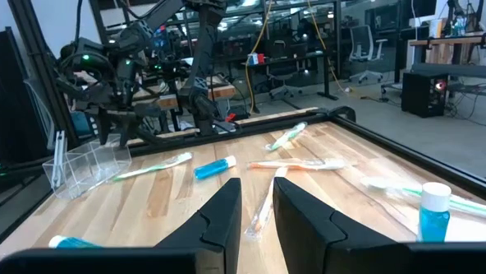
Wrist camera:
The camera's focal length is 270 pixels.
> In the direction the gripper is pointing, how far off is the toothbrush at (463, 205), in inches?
Close to 8.1 in.
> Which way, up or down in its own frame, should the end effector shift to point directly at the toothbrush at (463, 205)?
It's down.
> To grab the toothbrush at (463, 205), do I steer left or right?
right
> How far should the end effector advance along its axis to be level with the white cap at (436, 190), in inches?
Estimated 4.9 in.
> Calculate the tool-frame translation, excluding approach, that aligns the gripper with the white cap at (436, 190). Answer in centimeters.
Move the gripper 17.6 cm right and 7.0 cm down.
